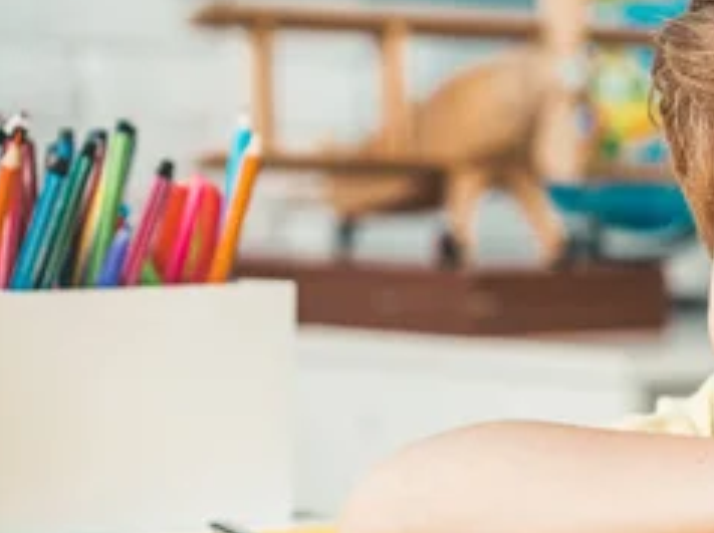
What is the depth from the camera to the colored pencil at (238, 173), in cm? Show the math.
Opposite edges: (238, 120), (226, 215)
True size across the view: about 4.1 cm
Apparent size = sqrt((238 - 226)^2 + (215 - 120)^2) = 96 px
Focal length: about 3640 px
Distance = focal length * true size / apparent size = 3640 * 4.1 / 96 = 155.5 cm
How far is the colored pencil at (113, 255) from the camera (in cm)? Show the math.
Opposite edges: (122, 227), (106, 287)
True size across the view: about 2.6 cm
Apparent size = sqrt((122 - 106)^2 + (287 - 227)^2) = 62 px
Distance = focal length * true size / apparent size = 3640 * 2.6 / 62 = 152.6 cm
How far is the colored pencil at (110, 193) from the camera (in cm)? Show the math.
Opposite edges: (129, 121), (84, 285)
True size across the view: about 7.1 cm
Apparent size = sqrt((129 - 84)^2 + (285 - 121)^2) = 170 px
Distance = focal length * true size / apparent size = 3640 * 7.1 / 170 = 152.0 cm
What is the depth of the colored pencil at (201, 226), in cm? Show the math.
Opposite edges: (214, 184), (190, 283)
True size across the view: about 4.4 cm
Apparent size = sqrt((214 - 190)^2 + (283 - 184)^2) = 102 px
Distance = focal length * true size / apparent size = 3640 * 4.4 / 102 = 157.0 cm
